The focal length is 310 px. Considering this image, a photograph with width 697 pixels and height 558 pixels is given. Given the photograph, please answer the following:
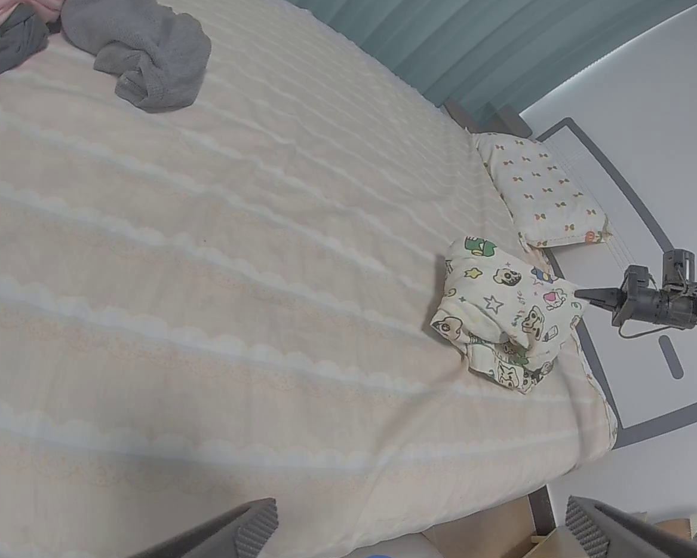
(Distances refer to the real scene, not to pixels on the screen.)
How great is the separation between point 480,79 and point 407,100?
85.9cm

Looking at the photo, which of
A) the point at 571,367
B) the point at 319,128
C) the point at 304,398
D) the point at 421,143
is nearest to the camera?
the point at 304,398

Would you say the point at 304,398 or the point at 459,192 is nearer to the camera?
the point at 304,398

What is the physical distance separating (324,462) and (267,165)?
32.8 cm

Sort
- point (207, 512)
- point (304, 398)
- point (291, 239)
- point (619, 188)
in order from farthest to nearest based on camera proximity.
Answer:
point (619, 188)
point (291, 239)
point (304, 398)
point (207, 512)

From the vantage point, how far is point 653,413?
607 mm

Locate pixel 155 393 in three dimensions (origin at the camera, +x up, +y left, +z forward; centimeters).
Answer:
(-6.6, 12.8, 18.0)

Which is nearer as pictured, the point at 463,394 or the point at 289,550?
the point at 289,550

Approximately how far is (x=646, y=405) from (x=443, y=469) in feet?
3.072

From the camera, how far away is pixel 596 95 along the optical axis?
3.914 ft

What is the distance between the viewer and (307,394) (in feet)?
0.783

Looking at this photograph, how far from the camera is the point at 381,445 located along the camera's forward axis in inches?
9.62

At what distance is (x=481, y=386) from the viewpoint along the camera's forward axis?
380 mm

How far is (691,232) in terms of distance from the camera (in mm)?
682

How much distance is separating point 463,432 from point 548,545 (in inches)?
34.42

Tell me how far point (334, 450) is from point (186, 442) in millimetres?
110

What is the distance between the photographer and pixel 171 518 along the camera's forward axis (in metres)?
0.142

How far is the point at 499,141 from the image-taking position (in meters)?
1.239

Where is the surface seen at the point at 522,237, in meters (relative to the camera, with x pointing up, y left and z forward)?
(0.167, -0.589, 0.976)

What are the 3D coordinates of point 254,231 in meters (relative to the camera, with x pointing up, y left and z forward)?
(0.047, 0.091, 0.309)

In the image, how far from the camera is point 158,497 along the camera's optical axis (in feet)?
0.476

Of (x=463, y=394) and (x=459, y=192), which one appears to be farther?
(x=459, y=192)

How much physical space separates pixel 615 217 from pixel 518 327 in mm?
1059
